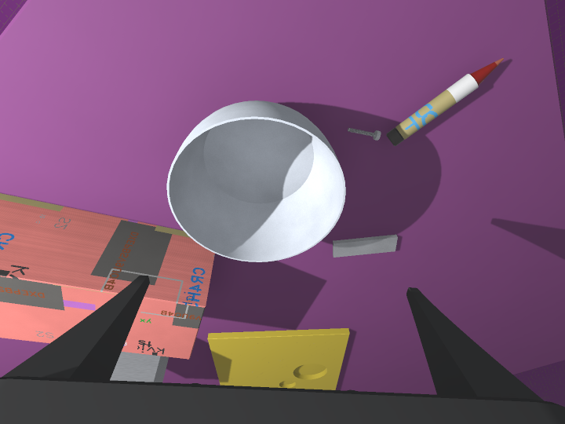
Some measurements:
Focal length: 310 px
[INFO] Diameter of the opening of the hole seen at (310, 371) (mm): 52 mm
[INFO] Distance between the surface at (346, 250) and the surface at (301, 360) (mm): 225 mm
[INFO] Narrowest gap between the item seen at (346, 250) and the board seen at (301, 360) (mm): 143 mm
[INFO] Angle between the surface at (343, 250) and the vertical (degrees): 90 degrees
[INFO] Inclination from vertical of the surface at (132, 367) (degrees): 0 degrees
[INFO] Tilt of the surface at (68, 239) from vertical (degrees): 0 degrees
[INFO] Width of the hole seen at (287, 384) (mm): 27 mm
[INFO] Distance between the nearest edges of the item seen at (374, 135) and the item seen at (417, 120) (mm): 5 mm
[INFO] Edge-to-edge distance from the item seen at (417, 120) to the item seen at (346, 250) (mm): 105 mm
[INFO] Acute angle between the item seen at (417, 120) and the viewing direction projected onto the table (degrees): 51 degrees
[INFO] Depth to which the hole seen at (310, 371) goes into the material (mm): 7 mm
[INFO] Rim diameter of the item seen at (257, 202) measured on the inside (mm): 114 mm
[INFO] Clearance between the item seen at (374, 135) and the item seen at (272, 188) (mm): 25 mm
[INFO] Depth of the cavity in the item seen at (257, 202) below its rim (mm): 57 mm
